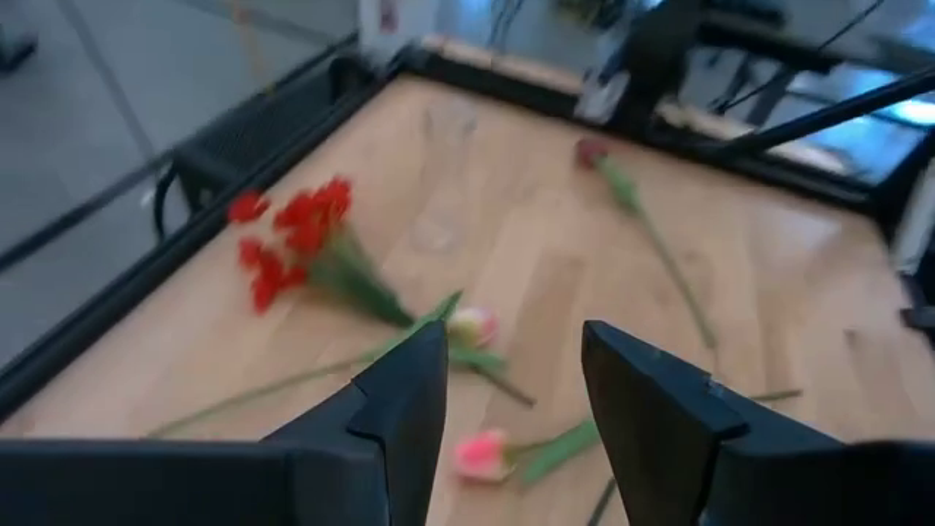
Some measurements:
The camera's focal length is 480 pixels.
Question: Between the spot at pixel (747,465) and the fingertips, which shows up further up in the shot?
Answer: The fingertips.

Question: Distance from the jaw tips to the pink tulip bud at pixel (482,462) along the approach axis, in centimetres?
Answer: Roughly 15.9 centimetres.

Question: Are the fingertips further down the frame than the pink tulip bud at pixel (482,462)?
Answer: No.

